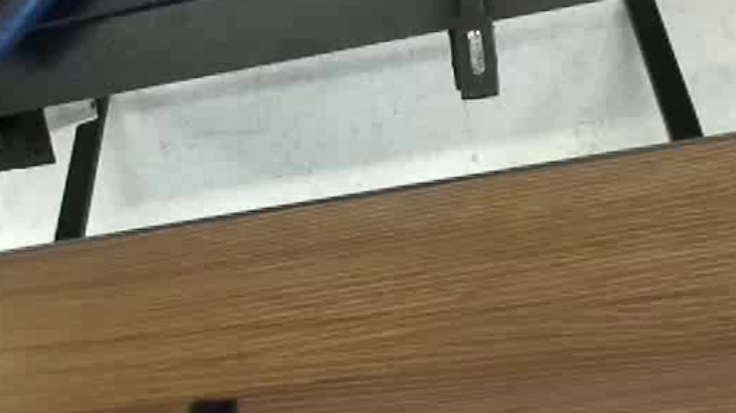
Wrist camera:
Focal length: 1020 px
<question>I need the actual distance from the point at (238,32) to the point at (63,35), not the on-screen one. [centimeters] A rough figure will do.</question>
<answer>~9 centimetres.</answer>
<question>Which one's further back, the point at (63,35) or the point at (165,398)?</question>
<answer>The point at (165,398).</answer>
<question>Looking at this photo, what's the depth of the point at (363,338)? [centimeters] A rough figure will do.</question>
<answer>~60 centimetres.</answer>
<question>What's the z-distance of the point at (145,46) from the camera? [centimeters] A rough figure will do.</question>
<answer>~53 centimetres.</answer>
<question>what is distance of the point at (238,32) to the camera
[centimeters] A rough figure will do.</question>
<answer>~52 centimetres.</answer>
